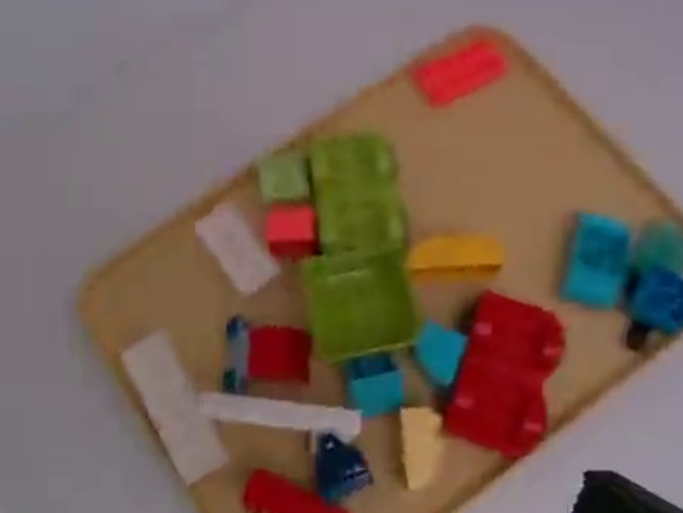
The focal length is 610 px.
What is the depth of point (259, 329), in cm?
39.3
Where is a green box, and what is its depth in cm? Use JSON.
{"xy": [361, 307], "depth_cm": 38.3}
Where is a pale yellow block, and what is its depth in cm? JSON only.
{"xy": [423, 447], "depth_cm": 36.2}
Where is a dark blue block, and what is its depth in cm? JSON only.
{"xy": [343, 470], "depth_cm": 35.8}
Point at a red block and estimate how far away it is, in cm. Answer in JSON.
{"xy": [299, 509], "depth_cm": 35.4}
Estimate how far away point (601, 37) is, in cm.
47.7
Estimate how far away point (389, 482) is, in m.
0.385
